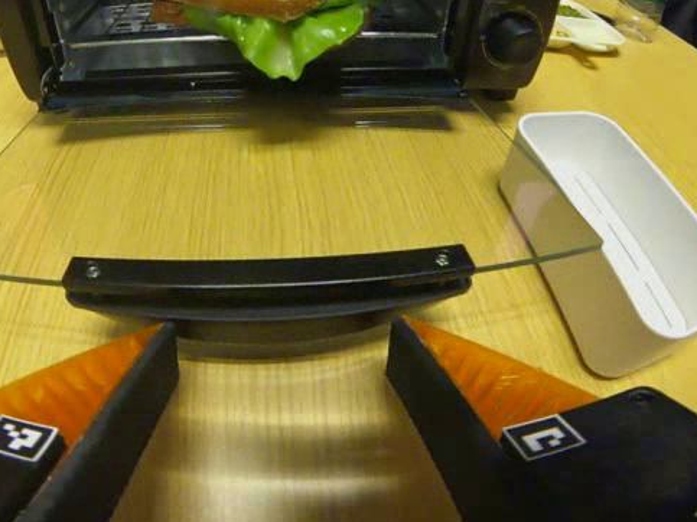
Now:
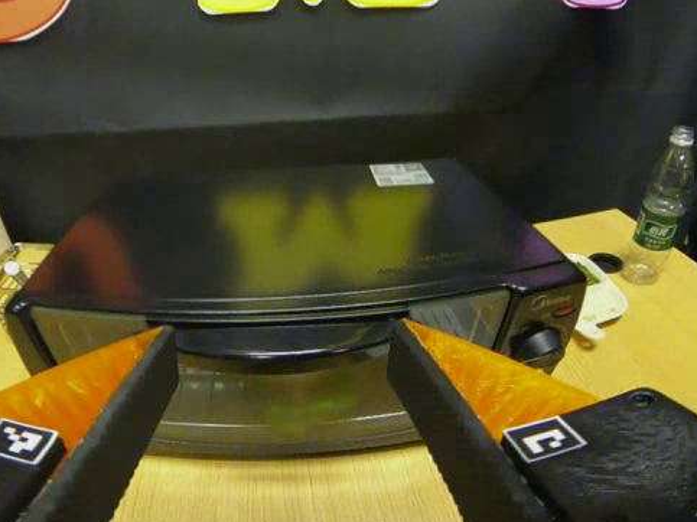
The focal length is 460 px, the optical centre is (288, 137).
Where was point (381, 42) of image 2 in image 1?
out of view
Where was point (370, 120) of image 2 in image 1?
out of view
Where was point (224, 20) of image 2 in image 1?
out of view
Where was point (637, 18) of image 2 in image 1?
out of view
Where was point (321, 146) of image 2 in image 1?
out of view
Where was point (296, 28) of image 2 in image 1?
out of view
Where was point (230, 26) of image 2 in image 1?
out of view
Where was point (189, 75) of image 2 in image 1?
out of view
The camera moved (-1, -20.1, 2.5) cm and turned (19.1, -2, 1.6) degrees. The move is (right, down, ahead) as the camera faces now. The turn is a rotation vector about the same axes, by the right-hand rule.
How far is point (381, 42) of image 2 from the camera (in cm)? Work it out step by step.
Match in image 1: out of view, so can't triangulate
Estimated depth ≈ 61.2 cm
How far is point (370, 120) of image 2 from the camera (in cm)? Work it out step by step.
Match in image 1: out of view, so can't triangulate
Estimated depth ≈ 63.0 cm
